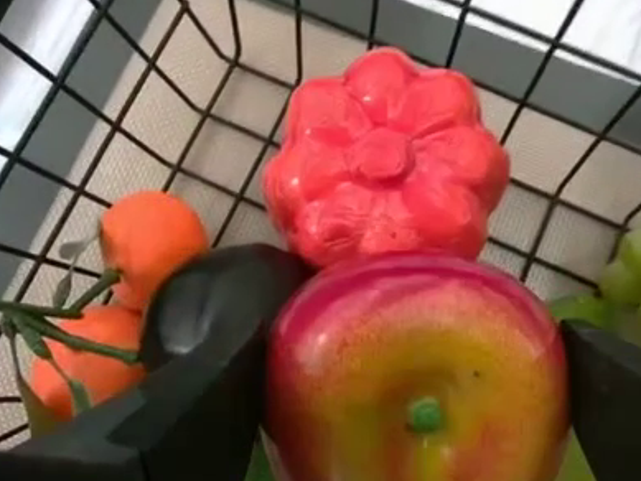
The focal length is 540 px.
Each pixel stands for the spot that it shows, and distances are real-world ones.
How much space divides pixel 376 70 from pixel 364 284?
91mm

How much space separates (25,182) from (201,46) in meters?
0.09

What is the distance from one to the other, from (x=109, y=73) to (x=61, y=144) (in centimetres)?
3.6

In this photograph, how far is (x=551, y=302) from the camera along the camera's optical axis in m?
0.18

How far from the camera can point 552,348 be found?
0.09 m

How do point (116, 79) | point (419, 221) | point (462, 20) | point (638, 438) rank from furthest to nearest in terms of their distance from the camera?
point (116, 79) → point (462, 20) → point (419, 221) → point (638, 438)

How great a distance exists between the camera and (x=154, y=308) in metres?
0.15

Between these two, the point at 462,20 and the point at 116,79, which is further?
the point at 116,79

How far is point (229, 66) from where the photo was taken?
0.23 m

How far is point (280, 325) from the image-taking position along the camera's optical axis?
3.81 inches

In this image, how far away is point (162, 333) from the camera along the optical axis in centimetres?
14.6

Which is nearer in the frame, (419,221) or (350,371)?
(350,371)

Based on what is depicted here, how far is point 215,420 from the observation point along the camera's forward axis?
80mm

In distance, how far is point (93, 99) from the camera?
0.755ft

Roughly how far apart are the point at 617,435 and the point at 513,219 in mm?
132

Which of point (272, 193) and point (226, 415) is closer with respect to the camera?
point (226, 415)

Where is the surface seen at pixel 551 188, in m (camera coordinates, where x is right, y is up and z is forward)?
(0.091, 0.021, 0.204)

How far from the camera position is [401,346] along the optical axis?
0.283ft

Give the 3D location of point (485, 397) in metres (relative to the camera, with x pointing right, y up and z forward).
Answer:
(0.027, -0.026, 0.086)

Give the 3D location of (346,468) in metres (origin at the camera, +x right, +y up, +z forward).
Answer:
(0.004, -0.037, 0.085)

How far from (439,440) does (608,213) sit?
0.15 m

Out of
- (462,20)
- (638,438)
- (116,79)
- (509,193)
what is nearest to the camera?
(638,438)

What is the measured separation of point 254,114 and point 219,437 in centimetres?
16.2
